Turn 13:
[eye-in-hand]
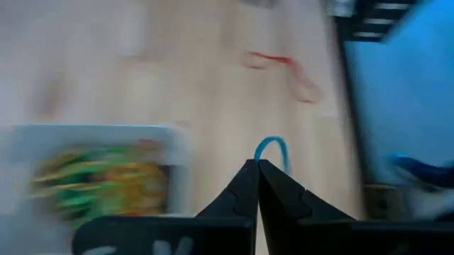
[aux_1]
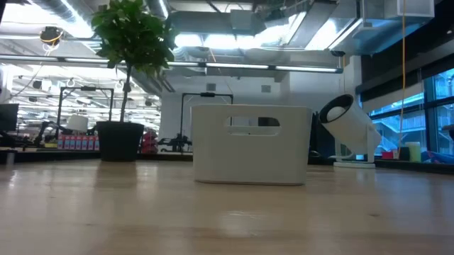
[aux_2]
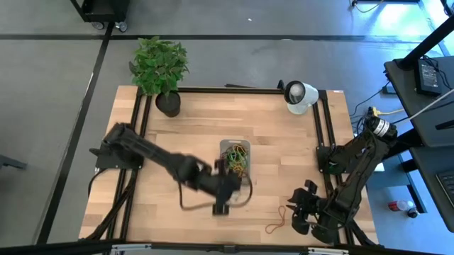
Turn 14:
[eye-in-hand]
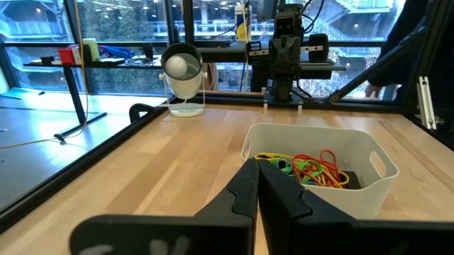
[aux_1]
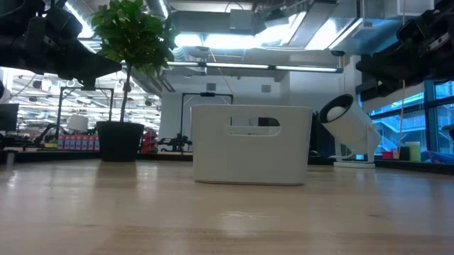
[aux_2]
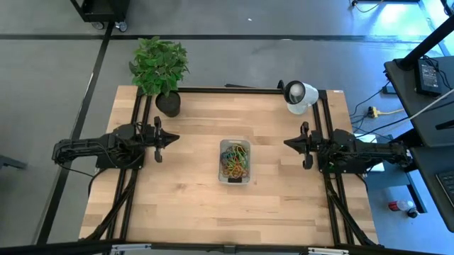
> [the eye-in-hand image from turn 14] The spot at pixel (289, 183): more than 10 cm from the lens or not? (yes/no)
no
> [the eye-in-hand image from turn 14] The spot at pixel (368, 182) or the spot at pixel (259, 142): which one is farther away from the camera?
the spot at pixel (259, 142)
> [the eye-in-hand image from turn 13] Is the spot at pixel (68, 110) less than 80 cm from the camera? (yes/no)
yes
